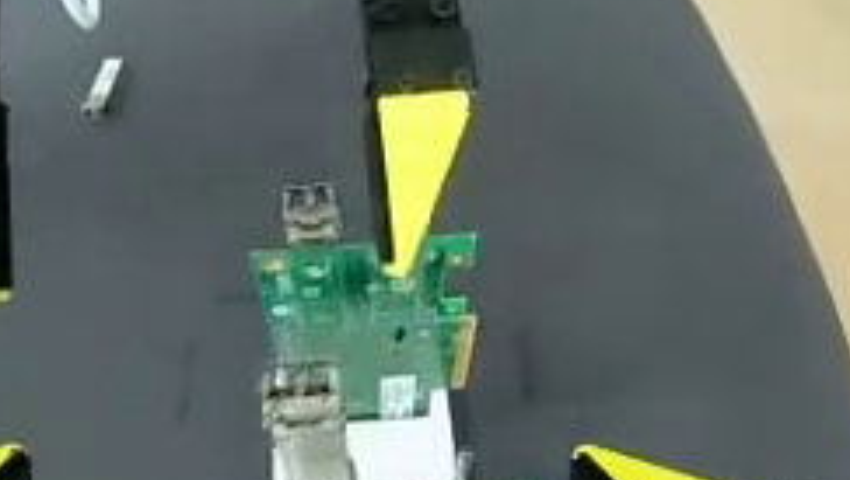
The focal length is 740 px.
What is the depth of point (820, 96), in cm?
145.7
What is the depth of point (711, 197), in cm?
38.5
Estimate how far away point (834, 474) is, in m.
0.27
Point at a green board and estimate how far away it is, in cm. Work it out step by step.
Position in the image: (393, 331)
Edges: (272, 336), (474, 322)
Apparent span = sqrt((474 - 272)^2 + (336 - 322)^2) = 202 px
True span: about 6.7 cm
Depth = focal length * true span / apparent span = 740 * 6.7 / 202 = 24.5 cm
